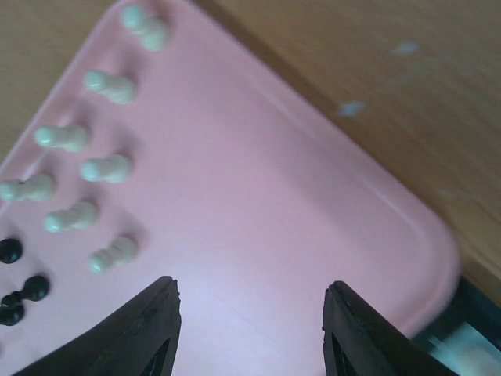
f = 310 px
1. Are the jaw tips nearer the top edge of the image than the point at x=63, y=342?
yes
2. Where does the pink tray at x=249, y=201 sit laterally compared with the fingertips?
left: 0.3 cm
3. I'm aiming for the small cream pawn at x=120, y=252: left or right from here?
left
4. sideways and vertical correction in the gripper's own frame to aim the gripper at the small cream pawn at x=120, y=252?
left: 7.4 cm, then down: 3.4 cm
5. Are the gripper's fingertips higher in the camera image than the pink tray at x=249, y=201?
no
